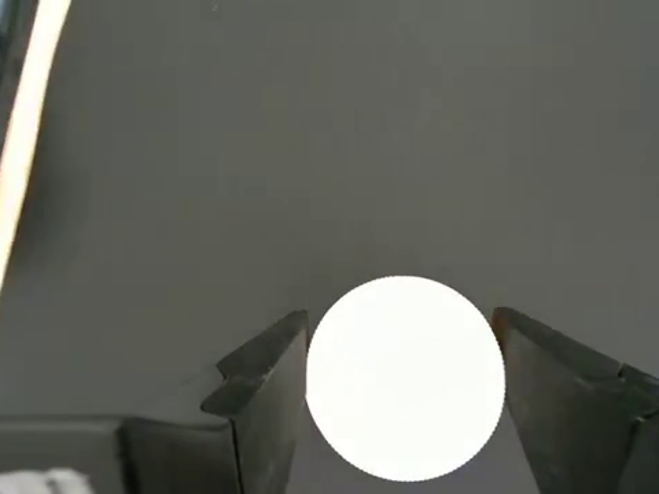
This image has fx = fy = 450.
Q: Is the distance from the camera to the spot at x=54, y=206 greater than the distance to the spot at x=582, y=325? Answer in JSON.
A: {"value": true}
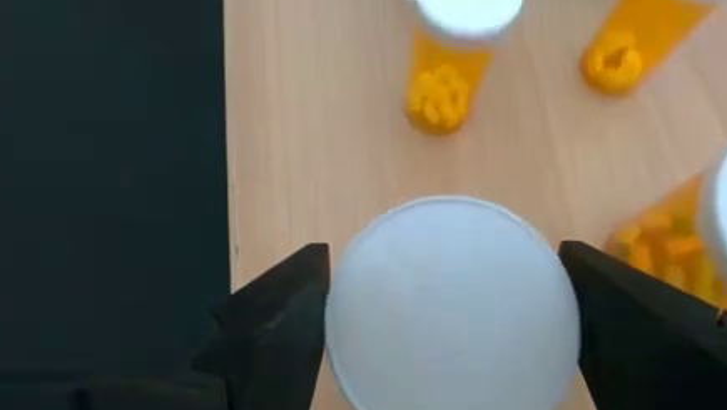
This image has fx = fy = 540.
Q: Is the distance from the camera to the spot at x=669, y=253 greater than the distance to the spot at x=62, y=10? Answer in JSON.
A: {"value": false}
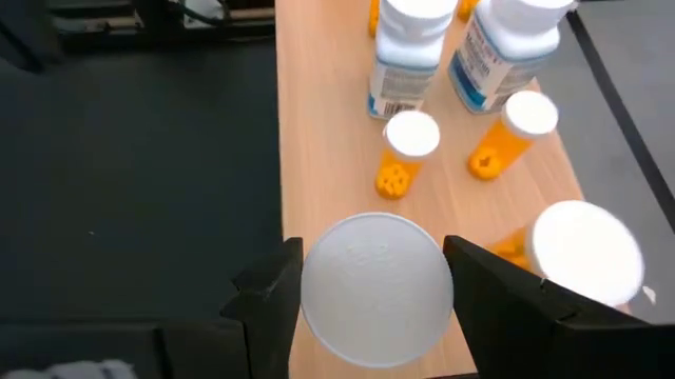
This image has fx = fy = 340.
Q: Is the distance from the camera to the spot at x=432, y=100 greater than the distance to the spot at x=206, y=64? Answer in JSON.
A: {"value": false}
